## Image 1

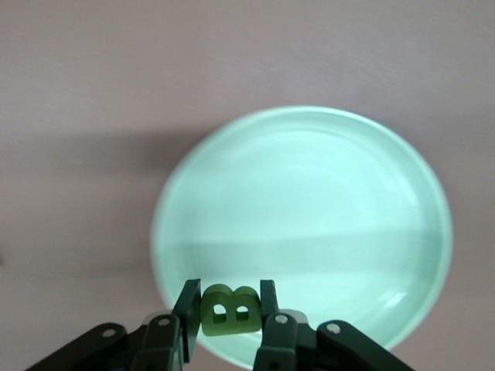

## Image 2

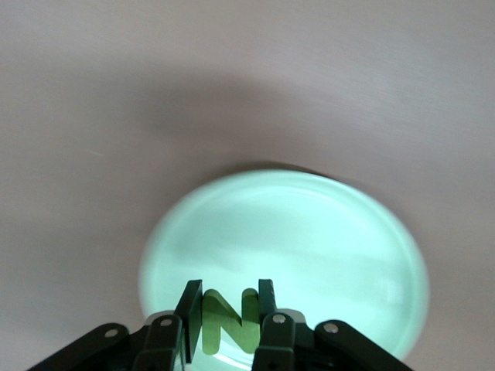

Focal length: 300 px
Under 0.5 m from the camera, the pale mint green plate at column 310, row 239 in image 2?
Yes.
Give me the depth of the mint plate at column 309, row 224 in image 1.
0.220 m.
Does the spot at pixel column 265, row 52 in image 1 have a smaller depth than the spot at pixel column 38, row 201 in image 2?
Yes.
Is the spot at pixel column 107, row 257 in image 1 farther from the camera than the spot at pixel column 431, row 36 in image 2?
Yes.
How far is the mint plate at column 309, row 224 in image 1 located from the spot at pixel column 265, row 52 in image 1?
0.124 m.
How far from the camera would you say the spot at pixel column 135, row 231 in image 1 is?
0.230 m.
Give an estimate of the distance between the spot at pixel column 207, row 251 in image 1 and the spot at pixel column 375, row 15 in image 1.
0.200 m.
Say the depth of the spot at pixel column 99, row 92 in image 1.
0.208 m.
